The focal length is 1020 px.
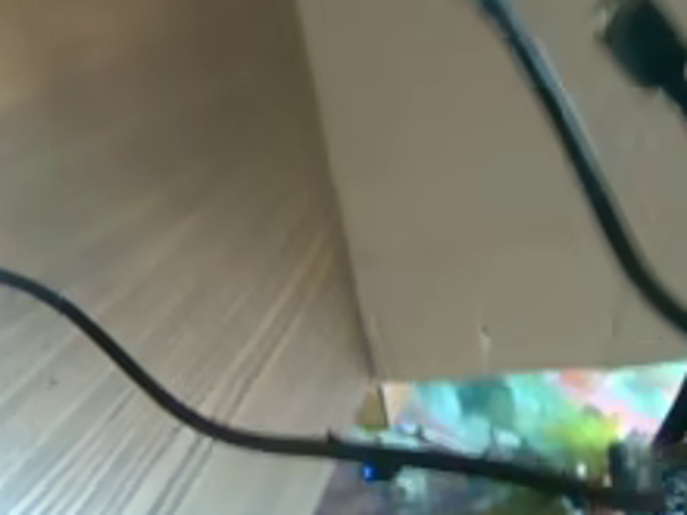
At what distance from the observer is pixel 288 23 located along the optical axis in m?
0.838

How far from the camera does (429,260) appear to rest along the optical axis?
0.926 m

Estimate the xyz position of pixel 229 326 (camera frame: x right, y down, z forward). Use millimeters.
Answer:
(-78, 45, 686)

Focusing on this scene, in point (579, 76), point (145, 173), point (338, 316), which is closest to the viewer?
point (145, 173)

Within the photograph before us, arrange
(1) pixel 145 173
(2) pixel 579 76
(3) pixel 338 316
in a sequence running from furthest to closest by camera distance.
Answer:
(3) pixel 338 316 > (2) pixel 579 76 > (1) pixel 145 173

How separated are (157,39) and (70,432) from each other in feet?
0.821

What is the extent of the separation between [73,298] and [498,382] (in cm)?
53.7

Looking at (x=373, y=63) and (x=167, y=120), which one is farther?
(x=373, y=63)

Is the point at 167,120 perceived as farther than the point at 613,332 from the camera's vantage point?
No

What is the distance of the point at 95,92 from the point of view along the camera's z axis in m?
0.541

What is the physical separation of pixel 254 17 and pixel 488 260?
0.309m

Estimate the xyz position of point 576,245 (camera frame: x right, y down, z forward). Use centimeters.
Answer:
(19.7, -1.3, 89.1)

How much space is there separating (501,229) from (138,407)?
0.432 m

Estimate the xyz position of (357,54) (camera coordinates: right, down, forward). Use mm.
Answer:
(11, -176, 867)

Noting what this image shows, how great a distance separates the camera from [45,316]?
48.5 centimetres

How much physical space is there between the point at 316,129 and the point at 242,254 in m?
0.213

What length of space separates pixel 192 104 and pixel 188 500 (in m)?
0.246

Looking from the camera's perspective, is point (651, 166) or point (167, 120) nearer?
point (167, 120)

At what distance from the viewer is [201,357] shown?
642 mm

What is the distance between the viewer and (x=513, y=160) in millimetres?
875

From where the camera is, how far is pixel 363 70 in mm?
871

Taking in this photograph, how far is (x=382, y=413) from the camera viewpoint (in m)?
1.003

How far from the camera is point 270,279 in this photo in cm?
75.9
